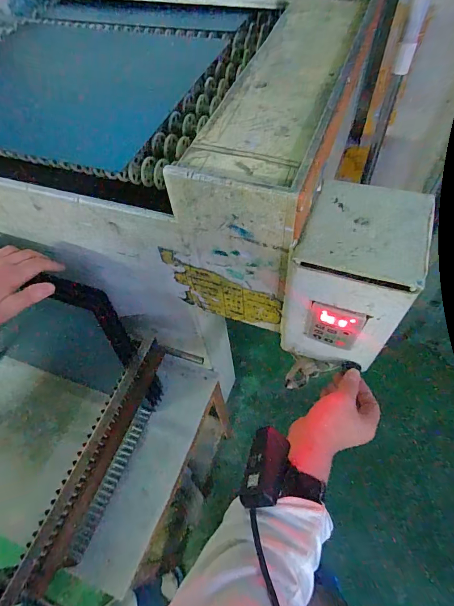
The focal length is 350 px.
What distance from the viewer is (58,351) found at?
88.7 centimetres

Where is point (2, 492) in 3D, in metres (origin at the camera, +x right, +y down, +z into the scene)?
(-0.477, 0.403, 0.737)

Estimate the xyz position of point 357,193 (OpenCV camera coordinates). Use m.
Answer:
(0.148, -0.124, 0.392)

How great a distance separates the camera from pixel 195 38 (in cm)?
67.0

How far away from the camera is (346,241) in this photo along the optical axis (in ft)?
1.17

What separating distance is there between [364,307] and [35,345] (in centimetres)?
82.5

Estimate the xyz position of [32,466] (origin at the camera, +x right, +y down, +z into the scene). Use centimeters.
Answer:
(-42.6, 35.6, 75.9)

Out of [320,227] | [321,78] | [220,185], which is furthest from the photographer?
[321,78]

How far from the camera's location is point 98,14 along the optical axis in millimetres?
776

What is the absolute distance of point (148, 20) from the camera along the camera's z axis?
72.7cm

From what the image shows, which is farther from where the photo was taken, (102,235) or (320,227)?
(102,235)

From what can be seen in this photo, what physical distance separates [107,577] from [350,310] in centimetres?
64.7

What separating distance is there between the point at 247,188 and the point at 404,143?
68.4 cm

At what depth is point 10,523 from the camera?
71.0 cm

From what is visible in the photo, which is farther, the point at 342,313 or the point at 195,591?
the point at 342,313

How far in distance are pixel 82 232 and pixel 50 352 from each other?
0.51 m

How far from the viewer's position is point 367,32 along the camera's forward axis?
498 mm

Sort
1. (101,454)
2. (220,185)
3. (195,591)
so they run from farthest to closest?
(101,454), (220,185), (195,591)

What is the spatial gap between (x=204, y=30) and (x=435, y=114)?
0.51 m

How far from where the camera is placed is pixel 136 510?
0.68m

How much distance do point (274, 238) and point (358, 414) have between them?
0.788ft

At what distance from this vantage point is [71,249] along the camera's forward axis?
55.7 cm

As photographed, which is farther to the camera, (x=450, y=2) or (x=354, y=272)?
(x=450, y=2)
